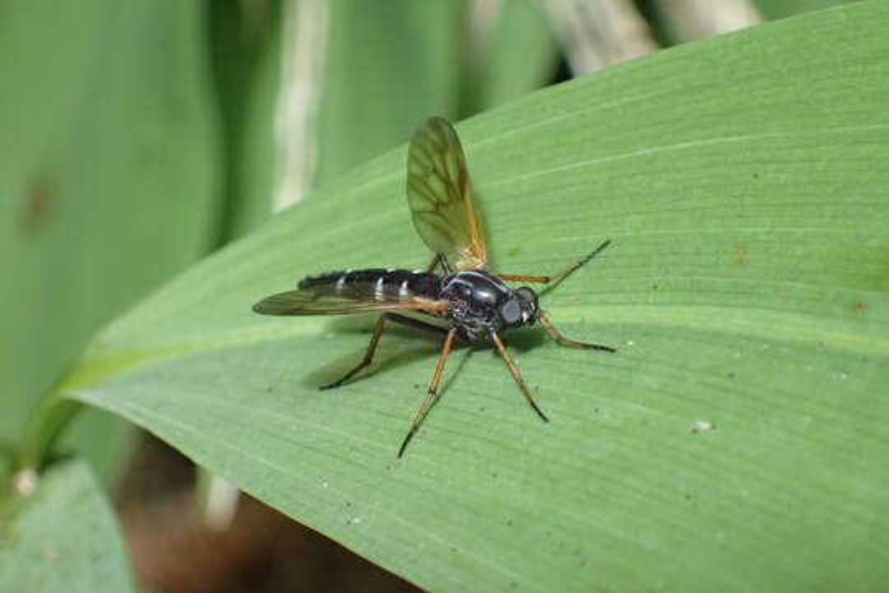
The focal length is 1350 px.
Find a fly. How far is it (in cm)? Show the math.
Location: (442, 279)
Endpoints: (254, 305), (609, 242)
Size in the image = √((609 − 254)² + (305 − 242)²) = 361 px
True size ≈ 1.4 cm
Distance from the camera = focal length × true size ÷ size in the image = 1350 × 1.4 ÷ 361 = 5.2 cm
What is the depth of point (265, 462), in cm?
4.6
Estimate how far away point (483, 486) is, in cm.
4.2
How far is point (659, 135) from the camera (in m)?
0.047
